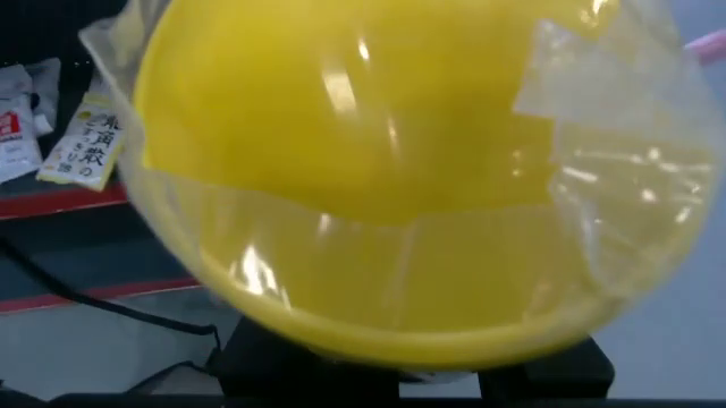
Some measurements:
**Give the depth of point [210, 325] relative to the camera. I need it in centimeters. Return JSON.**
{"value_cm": 92.6}

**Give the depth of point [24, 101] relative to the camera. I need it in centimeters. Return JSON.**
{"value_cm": 66.0}

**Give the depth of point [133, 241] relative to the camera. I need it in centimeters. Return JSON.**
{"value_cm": 102.9}

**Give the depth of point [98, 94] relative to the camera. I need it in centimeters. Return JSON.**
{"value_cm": 69.7}

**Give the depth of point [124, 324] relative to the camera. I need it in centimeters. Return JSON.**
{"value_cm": 100.1}

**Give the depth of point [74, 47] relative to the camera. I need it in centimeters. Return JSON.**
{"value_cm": 71.8}

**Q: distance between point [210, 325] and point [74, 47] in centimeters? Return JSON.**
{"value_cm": 66.8}

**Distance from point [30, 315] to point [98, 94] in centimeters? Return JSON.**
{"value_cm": 73.4}

